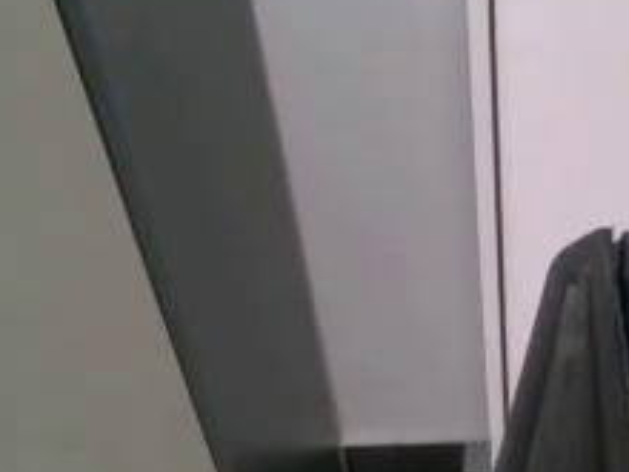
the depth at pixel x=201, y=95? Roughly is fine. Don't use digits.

sixty-one centimetres

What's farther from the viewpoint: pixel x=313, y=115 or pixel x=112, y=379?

pixel x=313, y=115

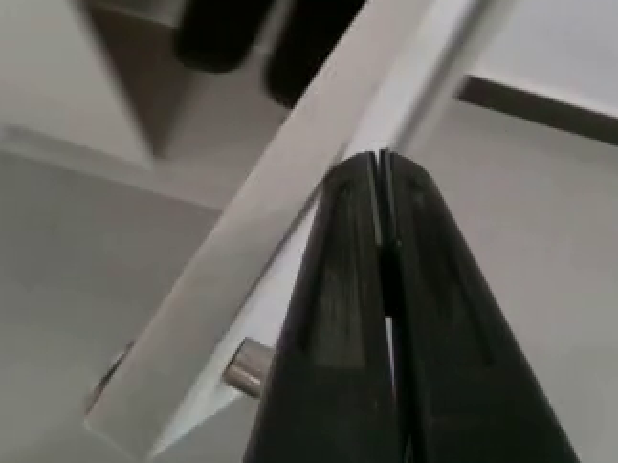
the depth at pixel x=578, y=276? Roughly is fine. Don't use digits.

ninety-four centimetres

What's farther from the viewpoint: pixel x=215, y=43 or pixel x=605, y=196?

pixel x=605, y=196

